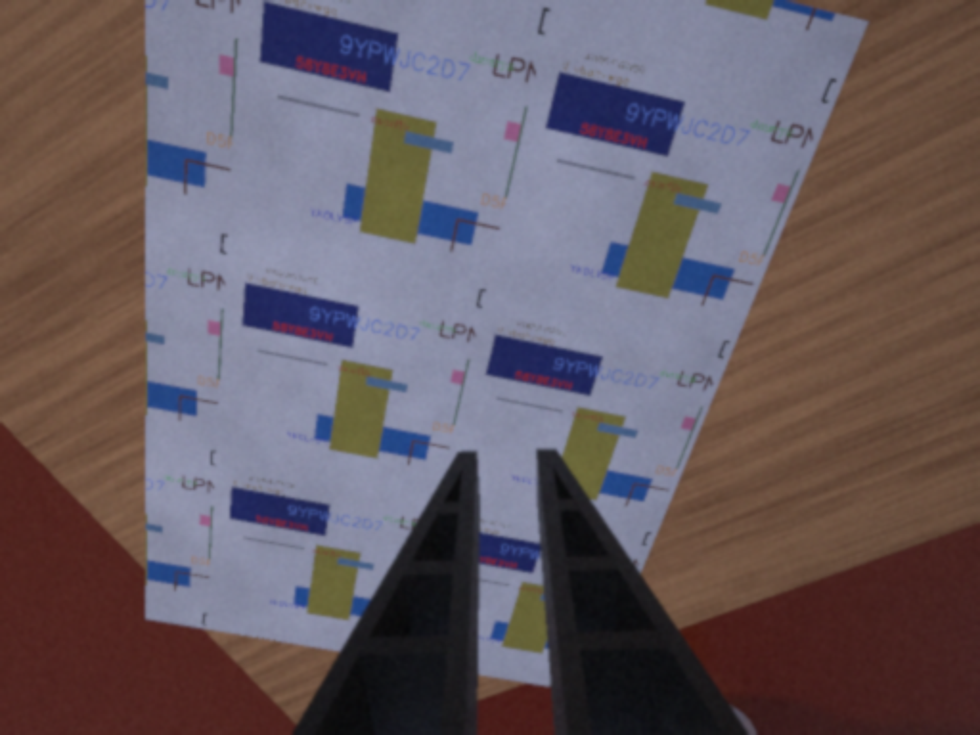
How far would the fingers have to move in a straight line to touch the sheet of paper @ (x=446, y=278)? Answer in cm. Return JSON.
Answer: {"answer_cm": 11.3}
The gripper should point straight at pixel (x=936, y=502). How far must it move in each in-plane direction? Answer in cm. Return JSON. Positive means right and down.
Answer: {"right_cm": 17.7, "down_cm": 9.5}
Relative move from jaws to pixel (x=824, y=607)? Answer in cm. Return JSON. Positive means right and down and forward.
Answer: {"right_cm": 14.4, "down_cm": 15.3, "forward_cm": 10.4}
Based on this wrist cam shot, is pixel (x=427, y=414) left of where the TCP is now? Return JSON.
Answer: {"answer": true}
Along the line the hand is pointing, how far ahead of the fingertips does pixel (x=427, y=414) lie? Answer in cm. Return JSON.
Answer: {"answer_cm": 11.0}
how much further forward from the jaw tips to pixel (x=936, y=502)
Answer in cm. Return JSON.
Answer: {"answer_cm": 10.5}
